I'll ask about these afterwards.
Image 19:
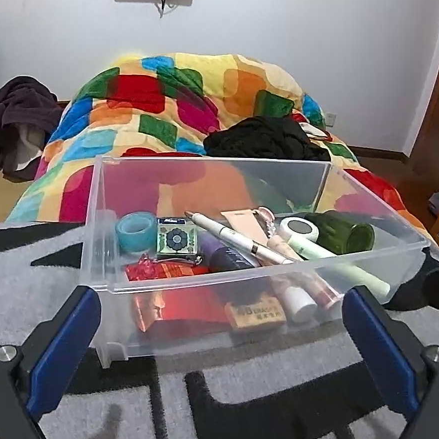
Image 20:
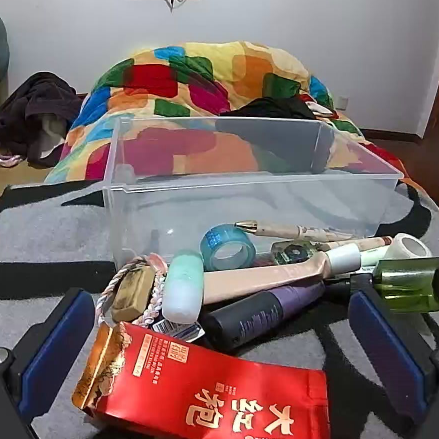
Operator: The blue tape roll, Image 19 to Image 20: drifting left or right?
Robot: right
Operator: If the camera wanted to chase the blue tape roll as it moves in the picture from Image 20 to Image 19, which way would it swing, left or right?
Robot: left
